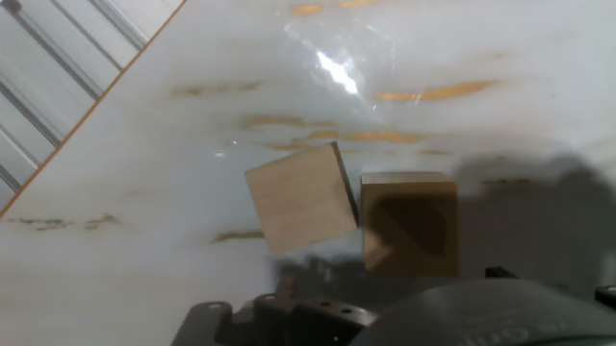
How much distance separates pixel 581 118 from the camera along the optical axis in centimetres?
25.8

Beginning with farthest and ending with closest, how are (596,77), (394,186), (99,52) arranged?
(99,52)
(596,77)
(394,186)

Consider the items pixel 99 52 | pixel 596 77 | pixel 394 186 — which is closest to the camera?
pixel 394 186

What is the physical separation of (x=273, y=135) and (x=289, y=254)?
0.079 m

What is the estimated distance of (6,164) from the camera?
0.305 meters

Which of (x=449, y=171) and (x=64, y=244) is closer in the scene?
(x=449, y=171)

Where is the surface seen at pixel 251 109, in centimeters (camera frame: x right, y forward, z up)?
(-4.0, 27.9, 4.2)

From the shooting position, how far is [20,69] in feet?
0.973

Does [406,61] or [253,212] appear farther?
[253,212]

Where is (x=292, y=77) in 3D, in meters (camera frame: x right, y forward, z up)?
(-0.014, 0.274, 0.061)

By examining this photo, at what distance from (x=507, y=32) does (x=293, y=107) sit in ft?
0.442

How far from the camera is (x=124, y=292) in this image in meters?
0.303

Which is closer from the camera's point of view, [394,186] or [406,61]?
[394,186]

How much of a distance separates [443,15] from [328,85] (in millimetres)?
79

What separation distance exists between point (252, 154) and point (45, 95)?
5.85 inches

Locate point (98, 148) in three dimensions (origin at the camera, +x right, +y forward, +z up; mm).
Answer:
(-145, 294, 18)

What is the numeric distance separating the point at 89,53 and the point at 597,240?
0.343m

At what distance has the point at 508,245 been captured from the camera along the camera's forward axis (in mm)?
271

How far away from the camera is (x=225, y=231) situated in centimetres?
29.0

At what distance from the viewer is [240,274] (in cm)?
29.3

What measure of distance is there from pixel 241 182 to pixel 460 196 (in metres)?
0.140

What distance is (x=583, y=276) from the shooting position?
0.877ft

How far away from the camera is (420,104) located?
0.267 metres
